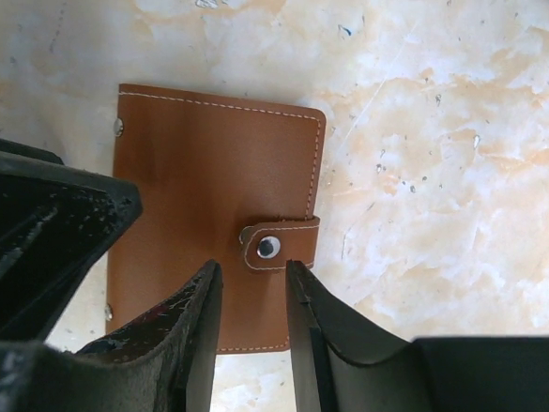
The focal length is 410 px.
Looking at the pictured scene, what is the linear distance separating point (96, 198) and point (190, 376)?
60 millimetres

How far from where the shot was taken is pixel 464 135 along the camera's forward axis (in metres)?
0.20

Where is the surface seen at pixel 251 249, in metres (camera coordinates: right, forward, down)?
(-0.009, 0.158, 0.017)

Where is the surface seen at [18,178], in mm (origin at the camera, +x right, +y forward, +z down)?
(-59, 91, -6)

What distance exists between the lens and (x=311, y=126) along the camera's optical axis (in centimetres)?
16.1

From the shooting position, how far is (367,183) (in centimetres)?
19.0

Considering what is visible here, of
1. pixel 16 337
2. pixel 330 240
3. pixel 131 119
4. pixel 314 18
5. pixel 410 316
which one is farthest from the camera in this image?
pixel 410 316

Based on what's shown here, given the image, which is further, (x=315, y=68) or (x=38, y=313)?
(x=315, y=68)

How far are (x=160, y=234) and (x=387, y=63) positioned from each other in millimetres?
121

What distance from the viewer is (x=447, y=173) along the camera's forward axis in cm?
19.9

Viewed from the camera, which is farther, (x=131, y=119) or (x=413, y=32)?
(x=413, y=32)

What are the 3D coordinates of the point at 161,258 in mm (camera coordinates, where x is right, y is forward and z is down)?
(-44, 159, 21)

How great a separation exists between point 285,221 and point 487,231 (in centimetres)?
11.7

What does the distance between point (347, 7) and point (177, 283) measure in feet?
0.44

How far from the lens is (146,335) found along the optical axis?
0.08m

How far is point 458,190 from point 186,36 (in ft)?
0.48

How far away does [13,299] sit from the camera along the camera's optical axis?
9.7 centimetres

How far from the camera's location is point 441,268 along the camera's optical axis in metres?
0.21

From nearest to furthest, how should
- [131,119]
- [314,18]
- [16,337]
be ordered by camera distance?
[16,337] < [131,119] < [314,18]

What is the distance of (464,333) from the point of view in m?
0.22

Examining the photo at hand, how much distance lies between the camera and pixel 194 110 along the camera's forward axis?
147 millimetres

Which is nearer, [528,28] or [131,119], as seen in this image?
[131,119]

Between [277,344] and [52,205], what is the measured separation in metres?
0.12
